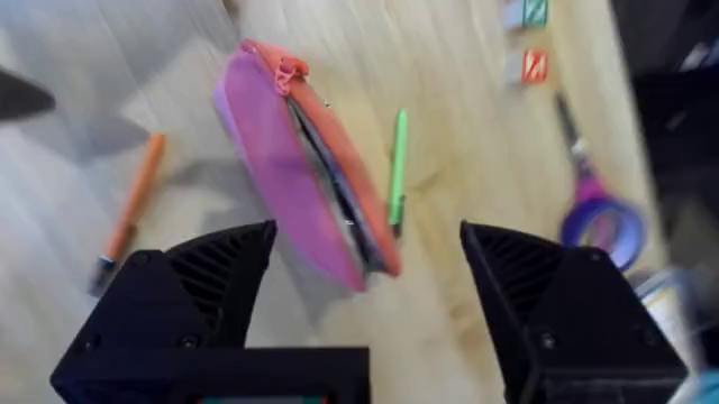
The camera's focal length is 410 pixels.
(1) At what distance from the camera does the spot at x=369, y=256 appear? Give it in centimetres. Answer in JSON.
Solution: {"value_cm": 33.4}
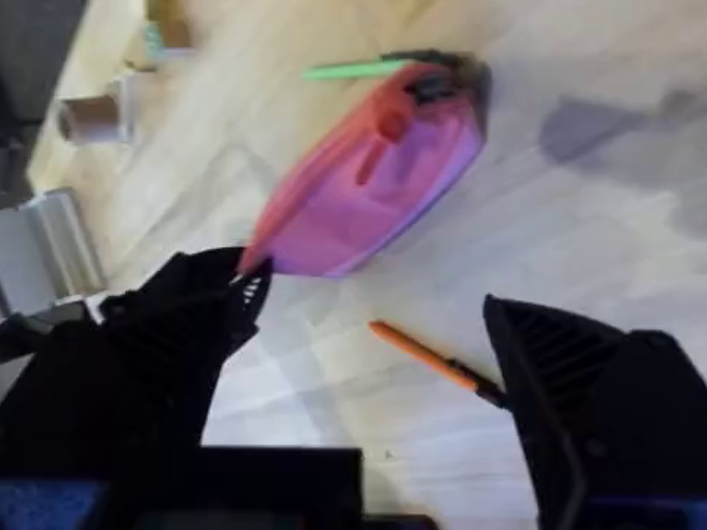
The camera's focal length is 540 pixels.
(2) At what distance from the camera does the spot at x=268, y=324 appear? Give it in centimetres. Answer in JSON.
Solution: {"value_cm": 61.6}
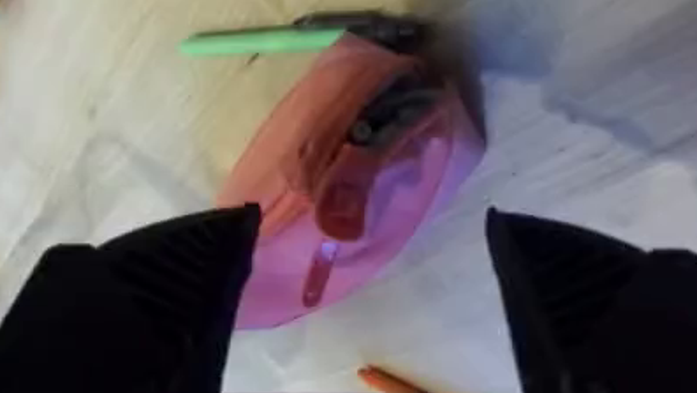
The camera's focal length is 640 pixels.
(3) At what distance from the camera does the spot at x=377, y=138 appear? Give it in centimetres. Answer in JSON.
Solution: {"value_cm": 22.4}
